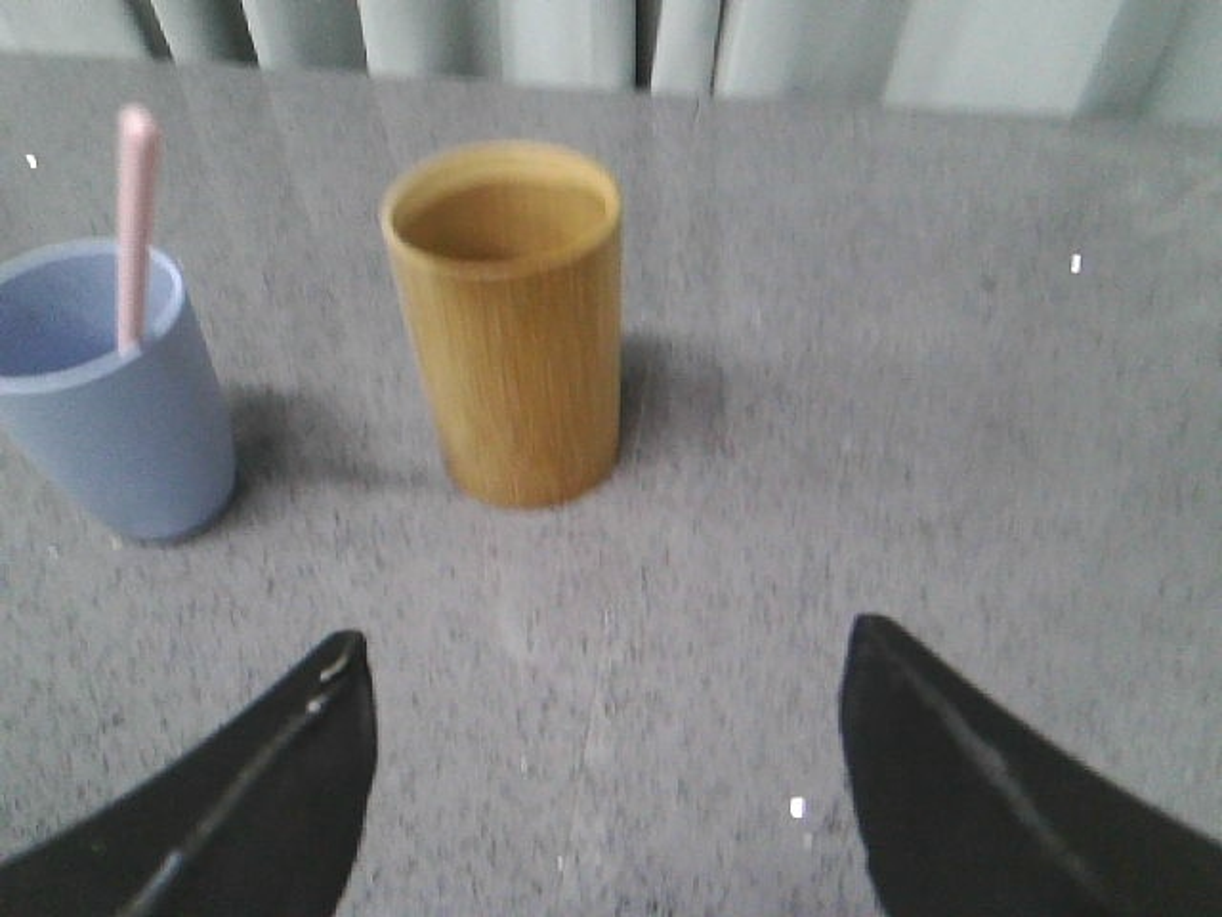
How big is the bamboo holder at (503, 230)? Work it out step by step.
True size ≈ 14.2 cm
Edges: (500, 142), (500, 505)
Size in the image = 505 − 142 = 363 px
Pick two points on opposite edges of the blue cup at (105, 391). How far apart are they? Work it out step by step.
True size ≈ 11.6 cm
Edges: (58, 245), (153, 539)
Size in the image = √((153 − 58)² + (539 − 245)²) = 309 px
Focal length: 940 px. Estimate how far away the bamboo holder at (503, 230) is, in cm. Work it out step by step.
Distance = focal length × true size ÷ size in the image = 940 × 14.2 ÷ 363 = 36.8 cm
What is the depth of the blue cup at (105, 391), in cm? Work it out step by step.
Distance = focal length × true size ÷ size in the image = 940 × 11.6 ÷ 309 = 35.3 cm
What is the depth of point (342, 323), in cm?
47.7
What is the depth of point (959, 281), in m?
0.495
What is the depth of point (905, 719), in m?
0.094
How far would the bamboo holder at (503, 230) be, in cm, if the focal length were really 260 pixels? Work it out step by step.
Distance = focal length × true size ÷ size in the image = 260 × 14.2 ÷ 363 = 10.2 cm
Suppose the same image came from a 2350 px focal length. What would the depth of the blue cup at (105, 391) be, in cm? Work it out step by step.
Distance = focal length × true size ÷ size in the image = 2350 × 11.6 ÷ 309 = 88.2 cm
